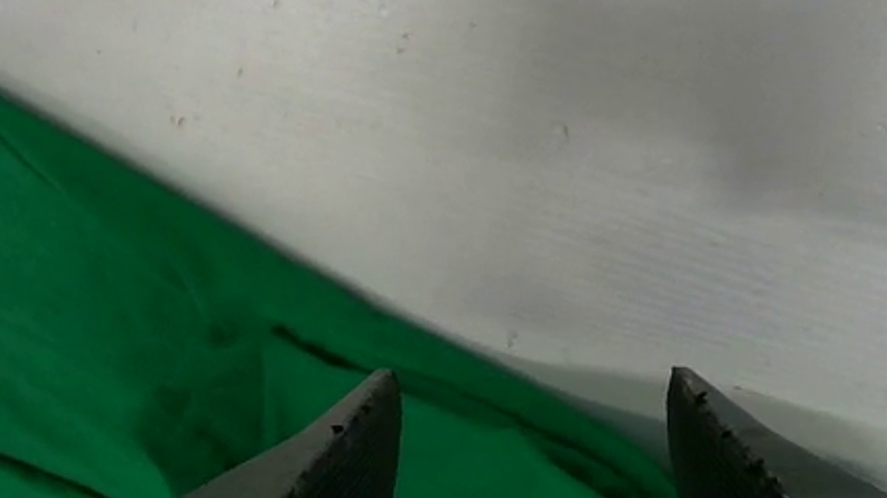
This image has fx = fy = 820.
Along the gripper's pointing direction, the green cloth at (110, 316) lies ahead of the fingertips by 3 inches.
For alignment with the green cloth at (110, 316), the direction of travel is left.
